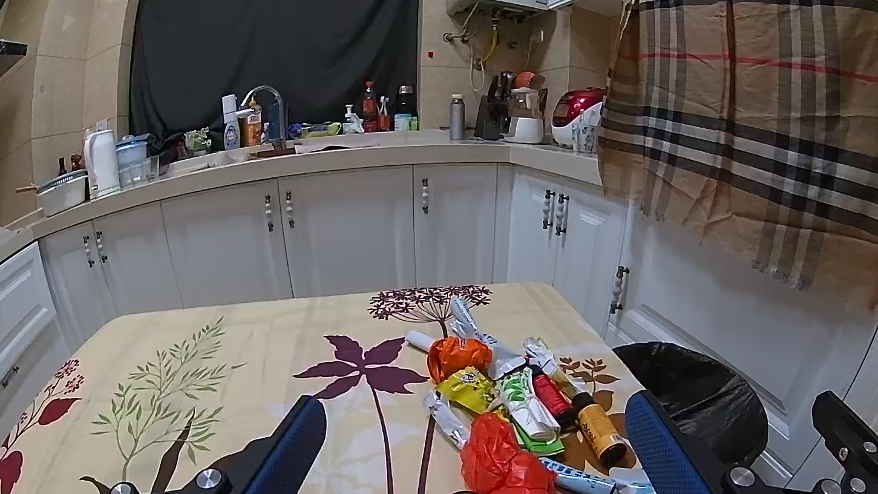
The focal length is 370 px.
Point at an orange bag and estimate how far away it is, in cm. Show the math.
Position in the image: (450, 355)
Edge pixels: (427, 364), (489, 348)
Size in pixels = √((489 − 427)² + (364 − 348)²) = 64 px
True size ≈ 6.1 cm
Depth = focal length × true size ÷ size in pixels = 370 × 6.1 ÷ 64 = 35.3 cm
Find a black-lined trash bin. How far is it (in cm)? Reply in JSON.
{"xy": [712, 404], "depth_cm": 46.4}
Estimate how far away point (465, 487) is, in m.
0.24
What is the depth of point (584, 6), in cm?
117.0
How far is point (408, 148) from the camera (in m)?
1.08
